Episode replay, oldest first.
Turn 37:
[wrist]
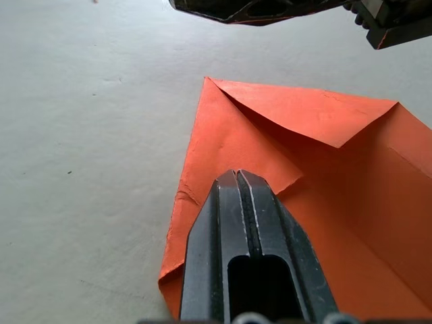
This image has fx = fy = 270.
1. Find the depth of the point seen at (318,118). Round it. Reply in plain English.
It's 5 inches away.
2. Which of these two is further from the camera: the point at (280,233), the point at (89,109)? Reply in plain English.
It's the point at (89,109).
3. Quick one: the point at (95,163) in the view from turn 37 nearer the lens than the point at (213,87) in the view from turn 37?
Yes.
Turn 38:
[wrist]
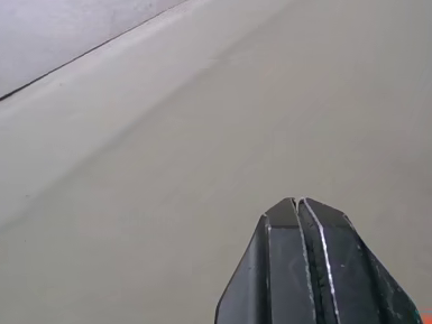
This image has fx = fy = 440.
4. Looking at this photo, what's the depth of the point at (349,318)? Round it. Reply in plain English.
Looks like 2 inches.
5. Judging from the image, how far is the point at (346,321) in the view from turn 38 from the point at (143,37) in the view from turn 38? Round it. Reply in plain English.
~11 inches
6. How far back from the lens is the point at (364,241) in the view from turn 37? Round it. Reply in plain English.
4 inches, roughly.
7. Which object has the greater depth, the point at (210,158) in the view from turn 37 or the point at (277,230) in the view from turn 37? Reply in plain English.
The point at (210,158) in the view from turn 37, it's more distant.
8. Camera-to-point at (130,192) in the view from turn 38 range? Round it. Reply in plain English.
It's 8 inches away.
